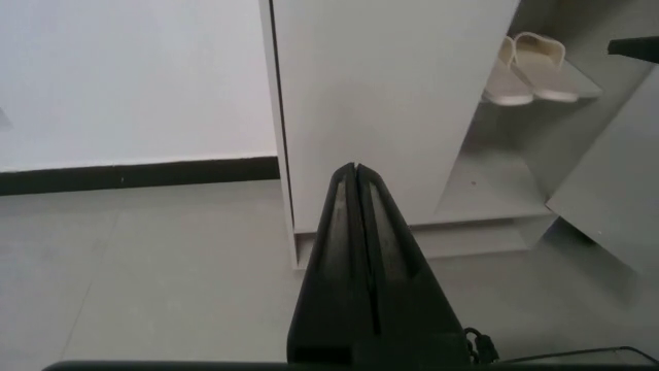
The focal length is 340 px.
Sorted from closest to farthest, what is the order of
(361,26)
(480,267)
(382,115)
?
(361,26) < (382,115) < (480,267)

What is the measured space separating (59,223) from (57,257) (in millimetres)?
93

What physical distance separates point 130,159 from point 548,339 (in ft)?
3.249

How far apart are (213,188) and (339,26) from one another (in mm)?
607

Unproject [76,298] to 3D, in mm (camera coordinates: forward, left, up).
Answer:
(682, 513, -225)

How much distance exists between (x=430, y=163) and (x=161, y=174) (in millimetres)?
645

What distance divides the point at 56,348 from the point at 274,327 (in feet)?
1.331

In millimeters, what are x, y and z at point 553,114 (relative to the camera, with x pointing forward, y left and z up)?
(656, -444, 144)

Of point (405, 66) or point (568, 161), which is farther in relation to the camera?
point (568, 161)

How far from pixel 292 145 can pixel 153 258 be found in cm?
48.2

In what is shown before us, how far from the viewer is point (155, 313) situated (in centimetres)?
66.5

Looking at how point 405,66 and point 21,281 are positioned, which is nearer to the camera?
point 405,66

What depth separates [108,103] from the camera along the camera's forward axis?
69.8 cm

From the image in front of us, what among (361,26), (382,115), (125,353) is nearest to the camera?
(361,26)

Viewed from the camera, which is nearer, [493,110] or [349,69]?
[349,69]

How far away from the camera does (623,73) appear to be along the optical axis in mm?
513

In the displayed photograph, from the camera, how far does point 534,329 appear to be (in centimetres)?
67.1

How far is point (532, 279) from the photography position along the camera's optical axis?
2.418 ft

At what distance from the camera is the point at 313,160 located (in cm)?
48.8

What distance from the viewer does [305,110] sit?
1.397 ft

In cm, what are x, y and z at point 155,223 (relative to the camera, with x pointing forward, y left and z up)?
(79.0, 40.4, -8.2)

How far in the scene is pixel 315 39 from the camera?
36.2 centimetres

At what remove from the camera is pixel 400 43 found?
378 millimetres
